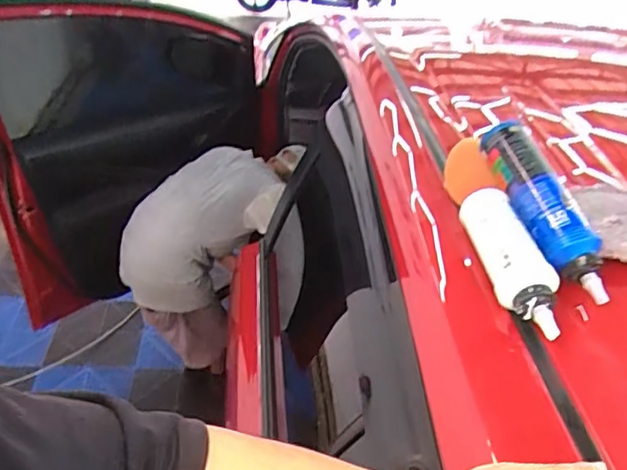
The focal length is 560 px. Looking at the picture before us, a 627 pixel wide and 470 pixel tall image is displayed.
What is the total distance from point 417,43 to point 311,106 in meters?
0.44

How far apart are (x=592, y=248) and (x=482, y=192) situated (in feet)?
0.45

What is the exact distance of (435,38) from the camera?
2078 mm

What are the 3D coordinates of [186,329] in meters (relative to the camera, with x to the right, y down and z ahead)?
(-0.548, 0.407, 2.425)

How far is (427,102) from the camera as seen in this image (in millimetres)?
2313

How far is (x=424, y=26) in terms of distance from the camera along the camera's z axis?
6.321ft

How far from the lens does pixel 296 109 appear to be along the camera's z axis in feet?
7.08

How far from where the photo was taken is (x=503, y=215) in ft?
2.04

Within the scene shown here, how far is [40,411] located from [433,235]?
2192 mm

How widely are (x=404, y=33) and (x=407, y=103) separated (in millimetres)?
467

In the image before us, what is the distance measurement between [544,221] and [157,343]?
2496 mm

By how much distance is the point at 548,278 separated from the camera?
1.889ft

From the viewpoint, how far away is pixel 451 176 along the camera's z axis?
30.21 inches

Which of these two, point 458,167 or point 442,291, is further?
point 442,291

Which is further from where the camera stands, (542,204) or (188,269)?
(188,269)

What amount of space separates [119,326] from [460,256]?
1.68 m

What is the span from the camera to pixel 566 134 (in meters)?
1.91

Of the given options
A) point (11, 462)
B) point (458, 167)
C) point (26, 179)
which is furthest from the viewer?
point (26, 179)

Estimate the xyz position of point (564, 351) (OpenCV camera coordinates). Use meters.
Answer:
(0.990, 0.460, 2.205)

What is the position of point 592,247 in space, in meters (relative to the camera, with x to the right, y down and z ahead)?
(0.297, 0.013, 0.594)

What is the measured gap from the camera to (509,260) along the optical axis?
23.04 inches

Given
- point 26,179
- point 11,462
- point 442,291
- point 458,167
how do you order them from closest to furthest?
point 11,462 → point 458,167 → point 26,179 → point 442,291

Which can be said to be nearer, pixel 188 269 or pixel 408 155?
pixel 188 269
